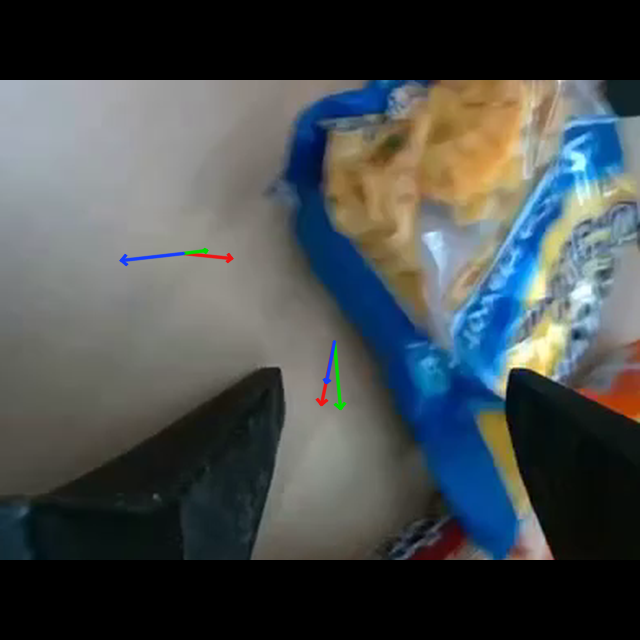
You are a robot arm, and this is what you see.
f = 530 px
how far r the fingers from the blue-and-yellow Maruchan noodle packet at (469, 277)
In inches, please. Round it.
Close to 1 inch.
